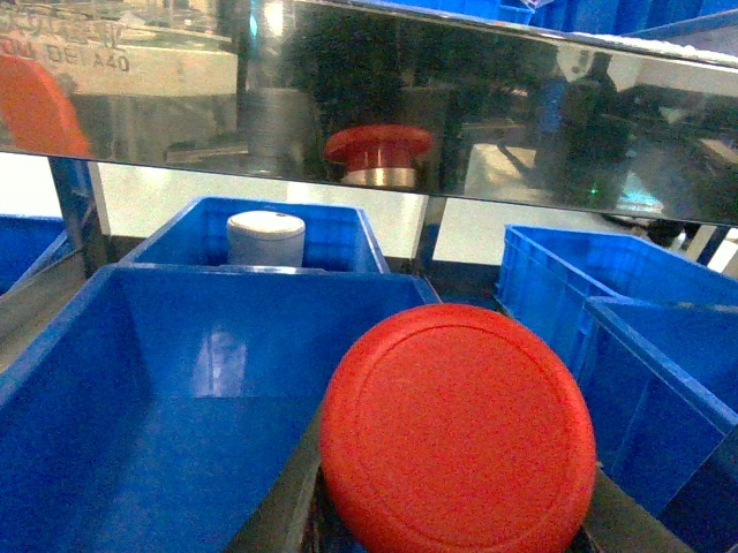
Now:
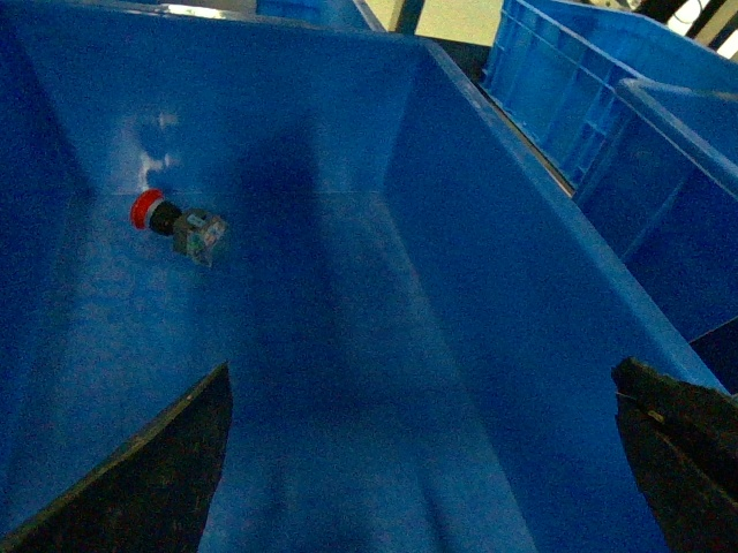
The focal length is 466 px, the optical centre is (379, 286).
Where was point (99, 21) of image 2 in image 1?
[181, 279]
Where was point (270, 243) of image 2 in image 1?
[288, 440]
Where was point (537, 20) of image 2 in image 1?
[530, 246]
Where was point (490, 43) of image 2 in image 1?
[500, 263]
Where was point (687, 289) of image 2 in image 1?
[677, 487]
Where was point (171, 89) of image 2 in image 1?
[223, 319]
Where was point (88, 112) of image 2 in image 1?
[162, 337]
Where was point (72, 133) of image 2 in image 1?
[148, 352]
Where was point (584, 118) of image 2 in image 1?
[576, 325]
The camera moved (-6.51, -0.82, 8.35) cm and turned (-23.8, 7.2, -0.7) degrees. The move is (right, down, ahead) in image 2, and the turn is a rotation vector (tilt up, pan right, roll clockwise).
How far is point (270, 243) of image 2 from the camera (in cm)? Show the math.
Same point in image 1: (288, 440)
Lens distortion: small
Without the rotation = (288, 440) rotated by (23.8, -7.2, 0.7) degrees = (230, 241)
Shift in x = 230 - 270 = -40 px
Pixels from centre = 230 - 379 = -149 px
Depth = (focal length * move right - pixels from centre * move ahead) / shift = (466 * (-6.51) - (-149) * 8.35) / (-40) = (-3033.66 - (-1244.15)) / (-40) = -1789.51 / (-40) = 44.7 cm
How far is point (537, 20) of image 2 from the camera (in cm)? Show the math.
Same point in image 1: (530, 246)
Lens distortion: small
Without the rotation = (530, 246) rotated by (23.8, -7.2, 0.7) degrees = (484, 38)
Shift in x = 484 - 537 = -53 px
Pixels from centre = 484 - 379 = 105 px
Depth = (focal length * move right - pixels from centre * move ahead) / shift = (466 * (-6.51) - 105 * 8.35) / (-53) = (-3033.66 - 876.75) / (-53) = -3910.41 / (-53) = 73.8 cm
